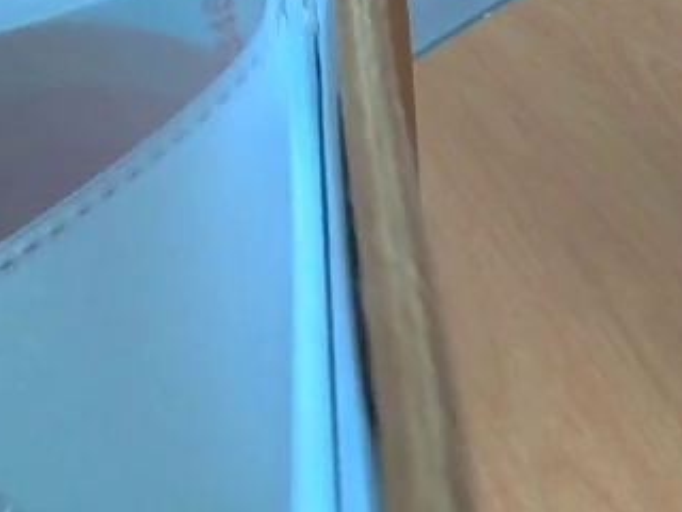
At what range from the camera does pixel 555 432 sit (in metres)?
0.422

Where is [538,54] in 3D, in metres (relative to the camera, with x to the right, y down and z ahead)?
(0.142, -0.144, 0.606)

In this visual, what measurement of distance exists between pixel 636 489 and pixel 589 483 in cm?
2.3

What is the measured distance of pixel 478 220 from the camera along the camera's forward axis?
535 mm

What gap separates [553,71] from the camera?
588 mm

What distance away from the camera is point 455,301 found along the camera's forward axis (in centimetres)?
50.4

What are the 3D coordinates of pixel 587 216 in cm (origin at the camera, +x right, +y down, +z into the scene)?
(14.8, -2.4, 49.7)

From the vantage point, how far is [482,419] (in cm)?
44.7

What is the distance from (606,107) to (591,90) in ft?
0.071

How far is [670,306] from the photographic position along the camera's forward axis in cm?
43.4

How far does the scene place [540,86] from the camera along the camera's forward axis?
0.585 metres

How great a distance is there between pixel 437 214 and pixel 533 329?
121mm

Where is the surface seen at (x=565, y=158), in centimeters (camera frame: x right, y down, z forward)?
(14.4, -6.2, 53.2)

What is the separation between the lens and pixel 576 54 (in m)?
0.588

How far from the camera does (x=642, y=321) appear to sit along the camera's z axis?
0.436 meters
